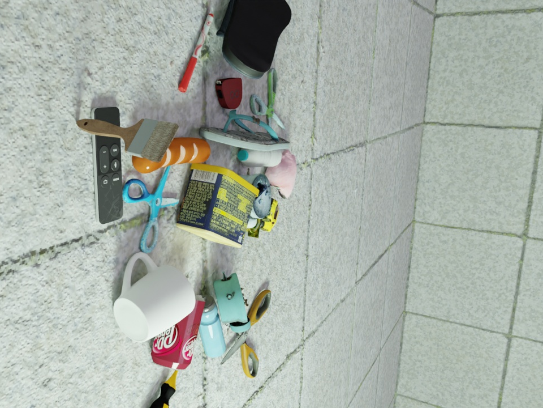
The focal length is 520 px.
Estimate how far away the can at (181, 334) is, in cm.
80.0
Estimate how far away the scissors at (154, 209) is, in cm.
74.2
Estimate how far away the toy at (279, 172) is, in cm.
108.3
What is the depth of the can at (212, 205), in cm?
84.9
